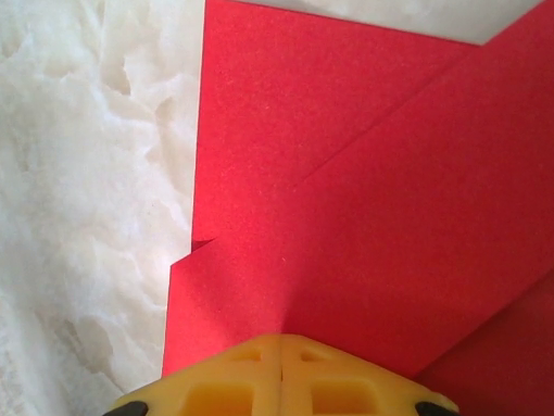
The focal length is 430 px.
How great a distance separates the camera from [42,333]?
205 mm

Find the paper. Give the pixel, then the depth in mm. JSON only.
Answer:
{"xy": [369, 201], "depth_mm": 70}

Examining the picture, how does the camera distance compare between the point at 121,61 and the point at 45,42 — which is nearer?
the point at 121,61

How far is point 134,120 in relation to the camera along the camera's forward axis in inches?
4.38

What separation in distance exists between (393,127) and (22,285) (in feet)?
0.68

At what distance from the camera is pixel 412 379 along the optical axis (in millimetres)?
74

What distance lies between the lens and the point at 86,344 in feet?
0.56

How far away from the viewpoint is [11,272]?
215 millimetres

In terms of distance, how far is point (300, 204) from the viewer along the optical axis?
0.08m

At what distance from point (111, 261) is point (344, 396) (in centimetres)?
9.5

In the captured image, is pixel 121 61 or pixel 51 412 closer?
pixel 121 61

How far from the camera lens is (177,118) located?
9.9cm

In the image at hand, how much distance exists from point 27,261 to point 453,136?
0.643 feet

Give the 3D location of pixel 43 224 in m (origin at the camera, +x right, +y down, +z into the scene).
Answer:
(-0.093, 0.006, 0.170)

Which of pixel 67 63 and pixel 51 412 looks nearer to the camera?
pixel 67 63

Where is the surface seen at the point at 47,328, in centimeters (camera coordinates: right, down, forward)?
(-10.6, 5.5, 19.8)

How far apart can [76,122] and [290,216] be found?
0.286ft

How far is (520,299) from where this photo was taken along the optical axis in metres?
0.06
